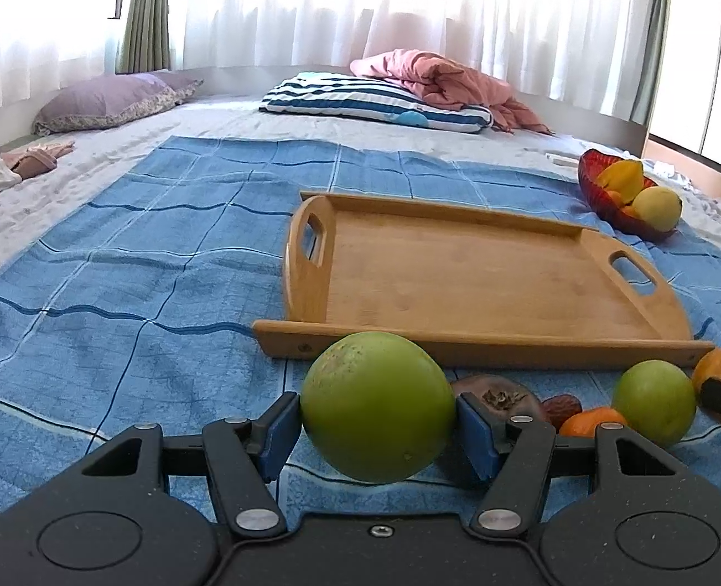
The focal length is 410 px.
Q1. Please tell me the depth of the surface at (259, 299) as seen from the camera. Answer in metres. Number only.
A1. 0.300

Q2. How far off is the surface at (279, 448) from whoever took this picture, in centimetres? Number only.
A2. 11.0

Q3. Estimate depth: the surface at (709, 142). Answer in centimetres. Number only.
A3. 107.0

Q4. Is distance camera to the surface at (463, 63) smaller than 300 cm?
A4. Yes.

